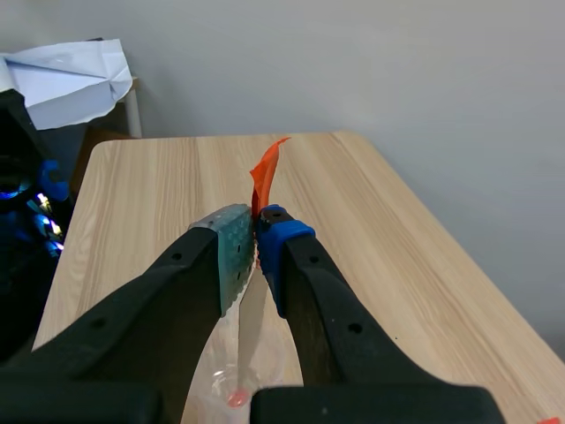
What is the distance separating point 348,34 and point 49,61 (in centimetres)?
71.8

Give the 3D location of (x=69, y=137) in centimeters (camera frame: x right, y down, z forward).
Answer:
(-68.6, -22.8, 107.2)

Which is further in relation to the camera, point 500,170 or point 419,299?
point 500,170

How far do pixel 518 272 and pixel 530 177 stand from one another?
0.29 metres

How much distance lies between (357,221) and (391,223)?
0.06m

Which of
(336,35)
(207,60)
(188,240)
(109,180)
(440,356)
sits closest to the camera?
(188,240)

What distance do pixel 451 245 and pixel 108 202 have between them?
568 millimetres

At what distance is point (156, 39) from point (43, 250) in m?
0.77

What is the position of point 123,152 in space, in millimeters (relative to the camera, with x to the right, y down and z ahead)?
(-330, -115, 687)

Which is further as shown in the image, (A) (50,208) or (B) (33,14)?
(A) (50,208)

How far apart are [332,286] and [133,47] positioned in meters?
1.01

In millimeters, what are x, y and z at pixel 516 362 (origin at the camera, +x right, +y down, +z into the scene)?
(274, 183, 409)

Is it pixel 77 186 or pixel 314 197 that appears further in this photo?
pixel 77 186

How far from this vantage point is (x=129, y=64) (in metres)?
0.93

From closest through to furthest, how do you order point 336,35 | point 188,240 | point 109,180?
point 188,240, point 109,180, point 336,35

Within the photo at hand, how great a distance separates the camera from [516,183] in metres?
0.76

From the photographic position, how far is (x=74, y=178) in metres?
1.05

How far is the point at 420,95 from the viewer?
727 mm

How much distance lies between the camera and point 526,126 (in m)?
0.69

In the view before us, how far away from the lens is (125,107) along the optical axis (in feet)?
3.32

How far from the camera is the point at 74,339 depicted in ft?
0.20

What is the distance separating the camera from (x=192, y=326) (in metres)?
0.09

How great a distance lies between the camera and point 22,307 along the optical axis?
40.62 inches
